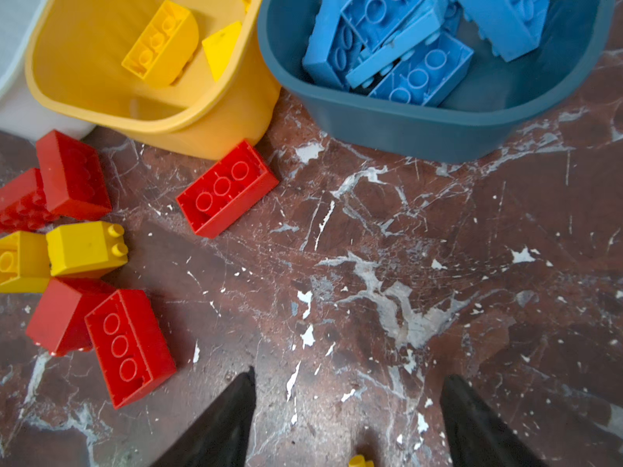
**Question:** In this photo, is the gripper on the right or the left side of the yellow tub near column 194, row 117?
**Answer:** Right.

**Question:** Are the parallel jaws to the left of the yellow brick near column 88, row 250?
**Answer:** No.

**Question:** Does moving the gripper forward 70 mm result in the fingertips passing the yellow brick near column 88, row 250?
**Answer:** No.

**Question:** The yellow tub near column 194, row 117 remains still. In the picture, must the yellow brick near column 88, row 250 travel down or up to get to it?
**Answer:** Up.

